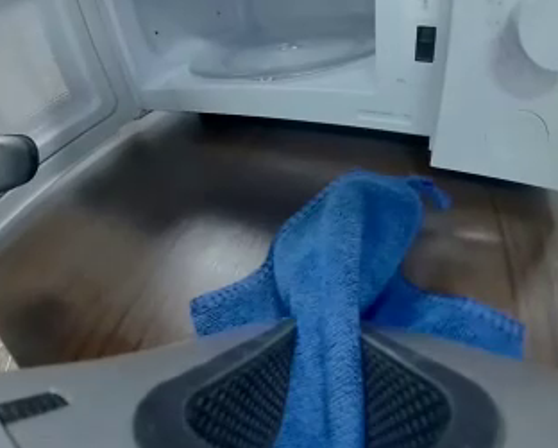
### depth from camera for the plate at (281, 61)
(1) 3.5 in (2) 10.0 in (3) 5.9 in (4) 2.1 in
2

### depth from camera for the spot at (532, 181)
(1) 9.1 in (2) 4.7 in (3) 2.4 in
2

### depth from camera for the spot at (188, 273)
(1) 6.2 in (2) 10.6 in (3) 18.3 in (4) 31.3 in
1

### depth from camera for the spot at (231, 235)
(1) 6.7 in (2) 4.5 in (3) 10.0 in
1

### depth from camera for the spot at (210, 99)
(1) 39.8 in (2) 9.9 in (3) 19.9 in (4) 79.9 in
2

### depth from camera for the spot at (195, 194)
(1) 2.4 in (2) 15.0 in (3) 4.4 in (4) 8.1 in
4

